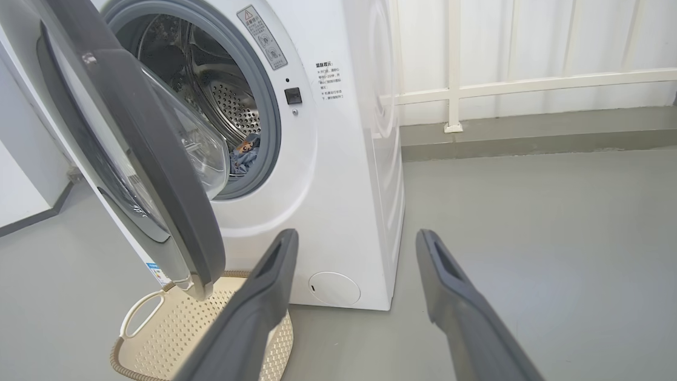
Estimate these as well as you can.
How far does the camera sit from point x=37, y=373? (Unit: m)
Somewhere near 0.637m.
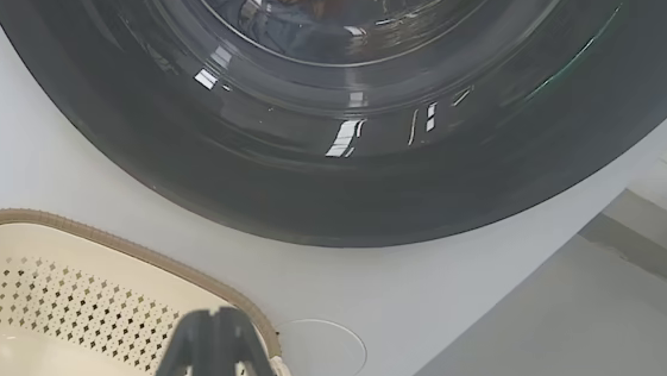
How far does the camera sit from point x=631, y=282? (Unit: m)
Somewhere near 1.304m.
